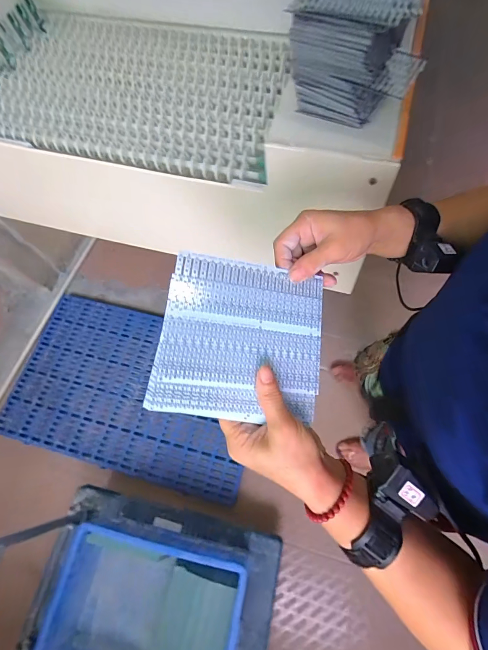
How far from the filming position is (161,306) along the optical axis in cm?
150.6

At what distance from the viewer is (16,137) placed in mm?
686

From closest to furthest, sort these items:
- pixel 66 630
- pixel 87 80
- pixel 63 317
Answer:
pixel 87 80 → pixel 66 630 → pixel 63 317

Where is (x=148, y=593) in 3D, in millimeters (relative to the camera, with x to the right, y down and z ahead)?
(-262, 757, 1032)

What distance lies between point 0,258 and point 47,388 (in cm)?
53.4

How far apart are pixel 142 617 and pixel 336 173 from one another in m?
1.219

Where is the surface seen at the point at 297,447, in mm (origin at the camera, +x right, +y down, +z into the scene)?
(46, 100, 279)

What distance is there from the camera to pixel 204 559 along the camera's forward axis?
90.6 centimetres

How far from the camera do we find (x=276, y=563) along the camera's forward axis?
104.7 centimetres

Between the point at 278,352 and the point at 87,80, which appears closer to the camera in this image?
the point at 278,352

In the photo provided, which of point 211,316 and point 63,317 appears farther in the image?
point 63,317

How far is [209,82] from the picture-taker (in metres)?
0.679

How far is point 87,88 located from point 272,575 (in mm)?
1350

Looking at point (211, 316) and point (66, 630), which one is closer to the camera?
point (211, 316)

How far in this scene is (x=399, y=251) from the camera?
1.199ft

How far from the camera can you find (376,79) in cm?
39.0

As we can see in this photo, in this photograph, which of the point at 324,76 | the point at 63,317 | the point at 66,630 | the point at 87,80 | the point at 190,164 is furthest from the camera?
the point at 63,317

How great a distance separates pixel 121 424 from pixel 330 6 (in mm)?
1336

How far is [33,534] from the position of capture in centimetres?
90.9

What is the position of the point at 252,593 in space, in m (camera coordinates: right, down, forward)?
(0.033, 0.761, 1.008)

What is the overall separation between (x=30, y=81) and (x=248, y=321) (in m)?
0.811

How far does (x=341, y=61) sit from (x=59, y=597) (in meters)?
1.282

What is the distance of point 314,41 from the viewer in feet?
1.215
